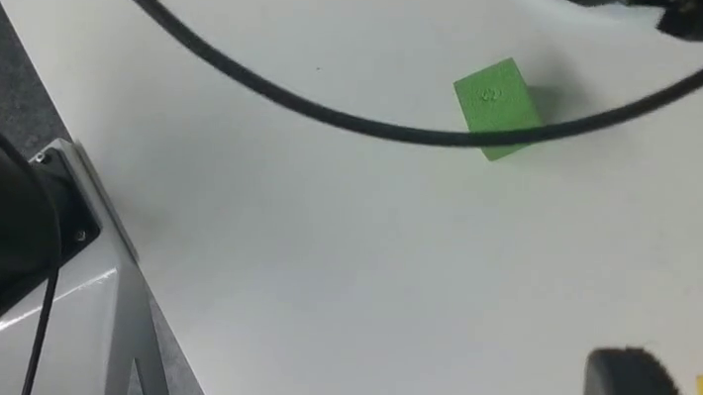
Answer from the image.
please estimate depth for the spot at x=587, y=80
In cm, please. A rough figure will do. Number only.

49

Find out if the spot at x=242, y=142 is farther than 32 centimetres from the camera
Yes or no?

Yes.

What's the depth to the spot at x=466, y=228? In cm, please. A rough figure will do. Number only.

49

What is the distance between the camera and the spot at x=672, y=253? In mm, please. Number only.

438

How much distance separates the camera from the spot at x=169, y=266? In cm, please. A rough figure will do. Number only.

56

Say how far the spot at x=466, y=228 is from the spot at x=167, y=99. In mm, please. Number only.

239

